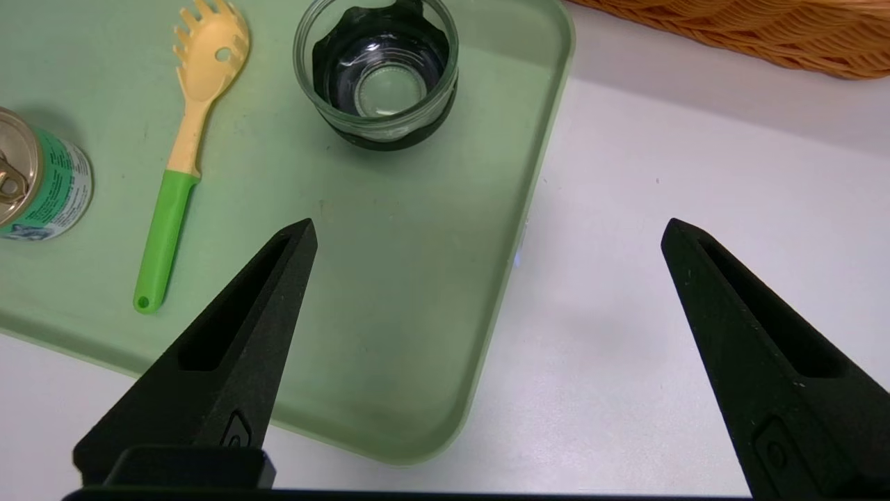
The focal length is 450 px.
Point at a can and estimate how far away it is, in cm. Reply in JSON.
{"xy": [42, 188], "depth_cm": 22.1}
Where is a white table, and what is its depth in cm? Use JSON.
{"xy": [626, 278], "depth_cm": 24.2}
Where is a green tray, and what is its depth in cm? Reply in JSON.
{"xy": [431, 292], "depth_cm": 24.1}
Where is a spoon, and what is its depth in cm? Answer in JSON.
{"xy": [191, 132], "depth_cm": 24.1}
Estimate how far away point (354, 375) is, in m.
0.236
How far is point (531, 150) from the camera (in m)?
0.251
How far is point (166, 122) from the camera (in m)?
0.257
